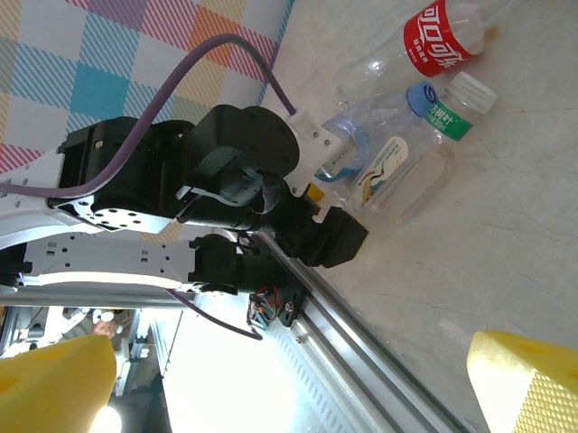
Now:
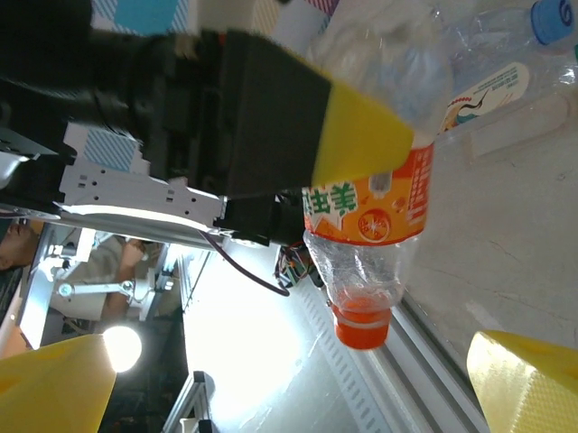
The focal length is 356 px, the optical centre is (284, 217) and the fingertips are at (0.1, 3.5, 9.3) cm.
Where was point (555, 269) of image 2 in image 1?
[465, 277]
